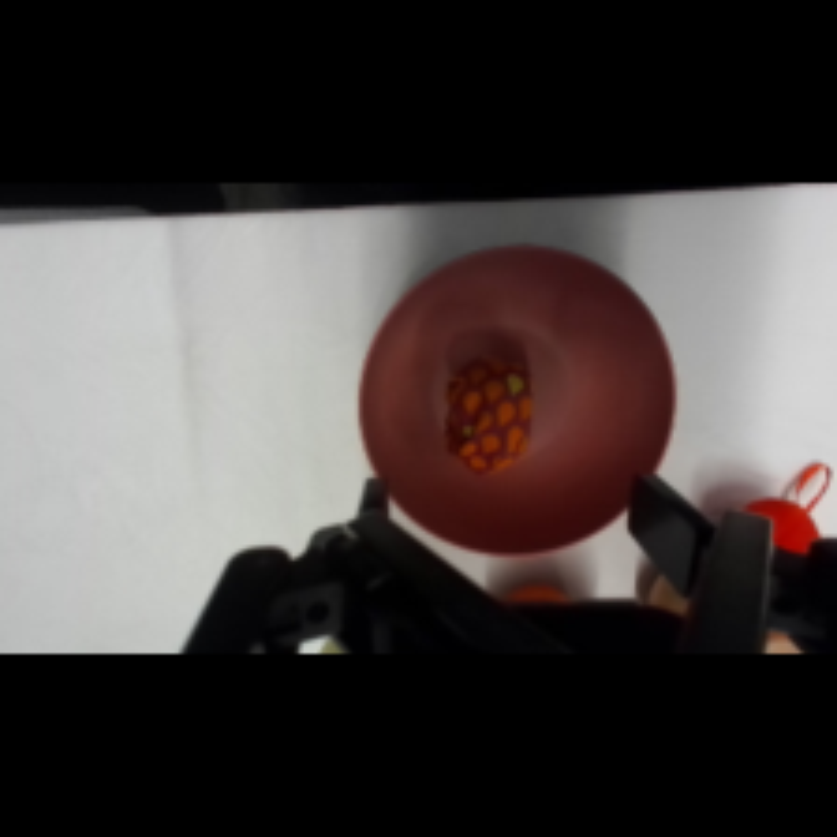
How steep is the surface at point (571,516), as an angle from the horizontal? 69°
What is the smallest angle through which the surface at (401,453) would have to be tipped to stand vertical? 27°
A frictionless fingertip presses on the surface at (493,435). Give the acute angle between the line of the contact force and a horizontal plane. 74°
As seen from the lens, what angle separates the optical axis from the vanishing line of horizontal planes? 80°
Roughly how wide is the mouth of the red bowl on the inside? 165mm
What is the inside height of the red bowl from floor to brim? 57mm
